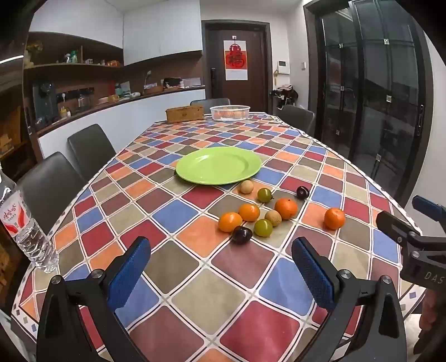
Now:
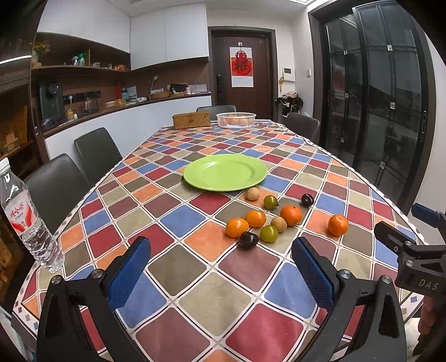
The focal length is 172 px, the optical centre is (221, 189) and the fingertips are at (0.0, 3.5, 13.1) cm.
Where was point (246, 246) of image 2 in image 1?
[239, 241]
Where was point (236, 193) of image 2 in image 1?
[229, 187]
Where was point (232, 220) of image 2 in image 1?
[225, 215]
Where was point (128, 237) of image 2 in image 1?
[121, 234]
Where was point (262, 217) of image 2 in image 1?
[256, 211]
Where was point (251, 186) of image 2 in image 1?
[244, 179]
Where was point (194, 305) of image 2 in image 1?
[187, 303]
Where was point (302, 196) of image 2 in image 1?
[297, 188]
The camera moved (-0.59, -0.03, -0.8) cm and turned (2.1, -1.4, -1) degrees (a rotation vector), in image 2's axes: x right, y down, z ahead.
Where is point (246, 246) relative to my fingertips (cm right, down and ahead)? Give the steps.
Match in image 1: (239, 241)
Lens distortion: small
With the camera's turn undone = (239, 241) rotated by (-2.1, 1.4, 1) degrees = (243, 248)
Parallax in x = 243 - 246 = -3 px, too small to triangulate
Depth by eye ≈ 23.9 cm
Right of the camera ≈ 3.7 cm
Down from the camera ≈ 8.3 cm
From the fingertips = (right, down, depth) - fingertips = (3.7, 8.3, 23.9) - (0.0, 3.5, 13.1) = (3.7, 4.8, 10.8) cm
Between the fingers? no
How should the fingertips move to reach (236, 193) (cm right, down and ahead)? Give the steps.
Match in image 1: (229, 187)
Lens distortion: small
With the camera's turn undone = (229, 187) rotated by (-2.1, 1.4, 1) degrees = (233, 193)
Parallax in x = 233 - 236 = -3 px, too small to triangulate
Depth by eye ≈ 37.8 cm
Right of the camera ≈ 3.4 cm
Down from the camera ≈ 1.0 cm
From the fingertips = (right, down, depth) - fingertips = (3.4, 1.0, 37.8) - (0.0, 3.5, 13.1) = (3.4, -2.5, 24.7) cm
Between the fingers? no
